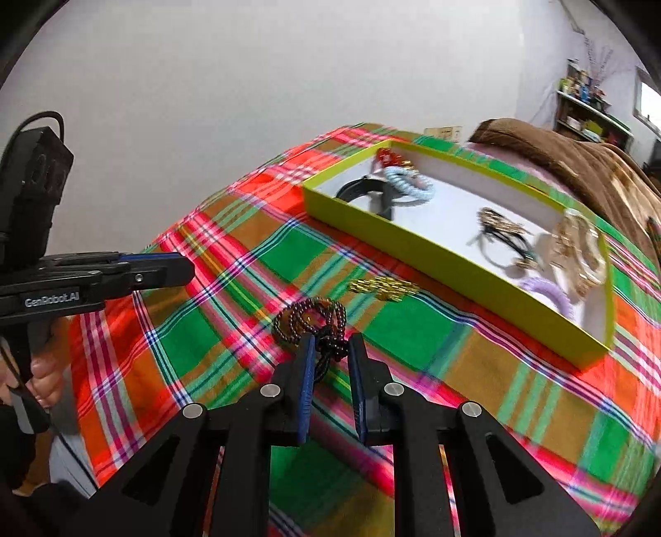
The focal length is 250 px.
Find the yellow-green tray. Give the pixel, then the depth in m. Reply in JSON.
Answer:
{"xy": [446, 252], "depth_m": 0.143}

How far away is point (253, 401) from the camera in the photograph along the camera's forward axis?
2.81 inches

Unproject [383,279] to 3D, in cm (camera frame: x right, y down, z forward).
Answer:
(3.8, 0.1, 17.5)

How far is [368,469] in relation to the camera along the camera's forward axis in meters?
0.098

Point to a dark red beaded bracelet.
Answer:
(308, 320)

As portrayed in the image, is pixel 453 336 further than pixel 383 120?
No

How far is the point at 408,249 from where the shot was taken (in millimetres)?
167

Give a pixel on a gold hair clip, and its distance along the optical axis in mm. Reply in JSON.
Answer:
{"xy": [382, 288], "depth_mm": 170}

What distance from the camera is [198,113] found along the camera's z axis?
0.596 m

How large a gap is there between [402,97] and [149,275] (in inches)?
42.64

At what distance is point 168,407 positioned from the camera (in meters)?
0.125

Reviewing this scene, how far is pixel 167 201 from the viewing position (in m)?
0.751

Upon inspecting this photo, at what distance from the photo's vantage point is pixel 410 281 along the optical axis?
17.1 centimetres

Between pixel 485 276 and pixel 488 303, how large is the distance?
0.075 ft

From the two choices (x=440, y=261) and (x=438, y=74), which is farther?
(x=438, y=74)

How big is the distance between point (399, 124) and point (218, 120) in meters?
0.718

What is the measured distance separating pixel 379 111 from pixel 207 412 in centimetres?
106.6

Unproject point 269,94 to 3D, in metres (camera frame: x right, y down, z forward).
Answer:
(-0.192, -0.593, 0.654)

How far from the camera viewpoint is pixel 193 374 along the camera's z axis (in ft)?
0.466

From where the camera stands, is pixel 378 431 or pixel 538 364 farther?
pixel 538 364
